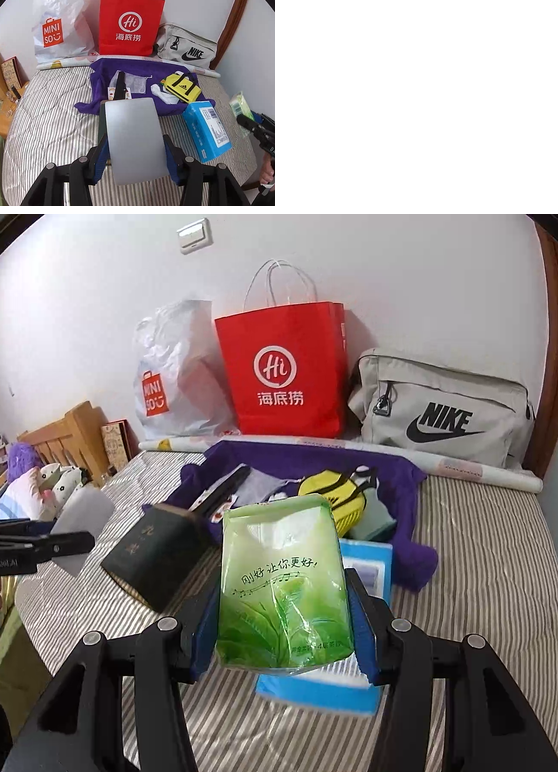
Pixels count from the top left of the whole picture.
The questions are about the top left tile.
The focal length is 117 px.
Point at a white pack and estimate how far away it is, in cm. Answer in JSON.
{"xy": [135, 138], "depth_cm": 9.9}
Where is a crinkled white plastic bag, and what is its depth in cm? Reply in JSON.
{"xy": [61, 23], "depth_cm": 24.1}
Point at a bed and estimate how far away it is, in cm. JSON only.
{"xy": [42, 127], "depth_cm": 22.4}
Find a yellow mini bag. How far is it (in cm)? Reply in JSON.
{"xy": [183, 87], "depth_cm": 32.2}
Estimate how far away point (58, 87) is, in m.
0.31
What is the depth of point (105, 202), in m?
0.16
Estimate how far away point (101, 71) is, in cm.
32.4
